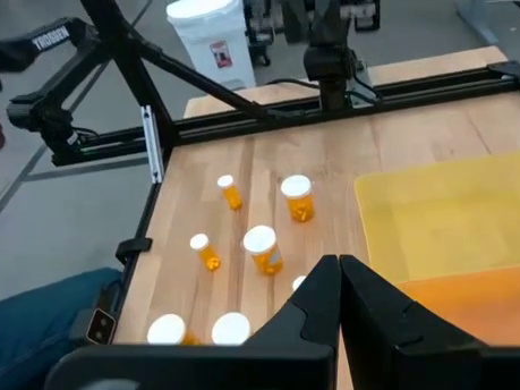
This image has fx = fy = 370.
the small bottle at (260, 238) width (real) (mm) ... 36
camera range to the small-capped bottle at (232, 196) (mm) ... 611
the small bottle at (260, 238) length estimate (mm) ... 72
